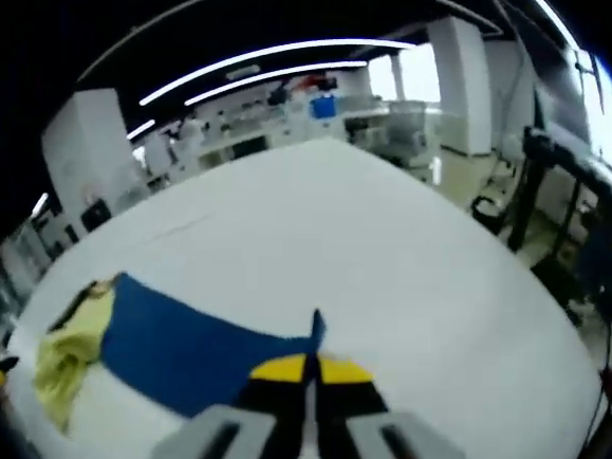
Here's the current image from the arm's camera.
Q1. Depth estimate for point (363, 326), please. Answer in centimeters. Format: JSON
A1. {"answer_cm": 17.1}

Q2. Distance of point (363, 410) from the lens? Answer in centimeters. Format: JSON
A2. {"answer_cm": 5.6}

Q3. For the log: distance between point (124, 171) and point (252, 305)? Answer in centimeters. Format: JSON
A3. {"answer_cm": 290.0}

